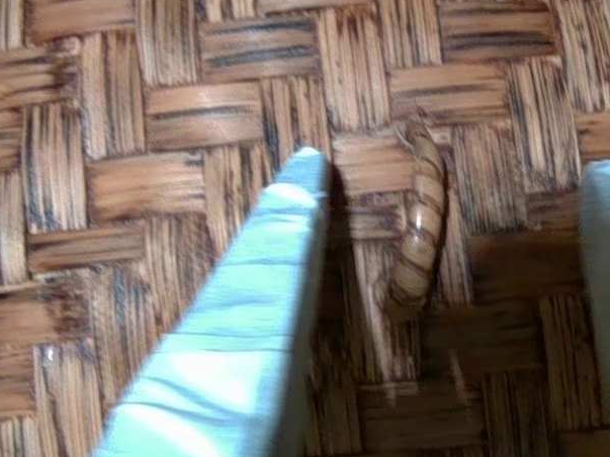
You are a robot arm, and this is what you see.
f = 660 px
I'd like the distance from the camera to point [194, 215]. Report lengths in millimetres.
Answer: 140 millimeters
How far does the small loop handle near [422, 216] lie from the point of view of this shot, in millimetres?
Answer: 132 millimeters
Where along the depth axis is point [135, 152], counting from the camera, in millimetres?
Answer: 144 millimeters
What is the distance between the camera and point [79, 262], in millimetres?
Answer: 143 millimeters
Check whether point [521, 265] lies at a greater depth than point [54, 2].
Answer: no
